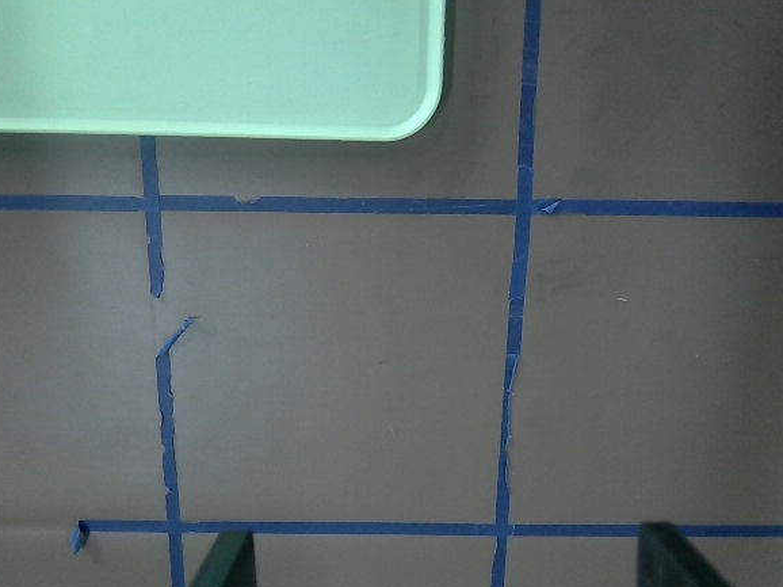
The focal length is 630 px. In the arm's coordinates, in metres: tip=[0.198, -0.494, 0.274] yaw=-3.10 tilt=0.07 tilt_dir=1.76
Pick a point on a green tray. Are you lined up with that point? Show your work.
Green tray: pixel (259, 61)
Where the gripper would land: (411, 329)
Gap right in the picture ≈ -0.091 m
Gap up in the picture ≈ 0.175 m
Picture right, in the arm's axes = (cos(yaw), sin(yaw)) = (cos(-3.10), sin(-3.10)) = (-0.999, -0.042)
Picture up, in the arm's axes = (-sin(yaw), cos(yaw)) = (0.042, -0.999)
Move = gap right * picture right + gap up * picture up = -0.091 * (-0.999, -0.042) + 0.175 * (0.042, -0.999) = (0.098, -0.171) m
New position = tip + move = (0.198, -0.494) + (0.098, -0.171) = (0.296, -0.665) m
Distance to move = sqrt(0.098^2 + (-0.171)^2) = 0.197 m
Lined up (within 0.02 m)? 0.197 >= 0.02, so no
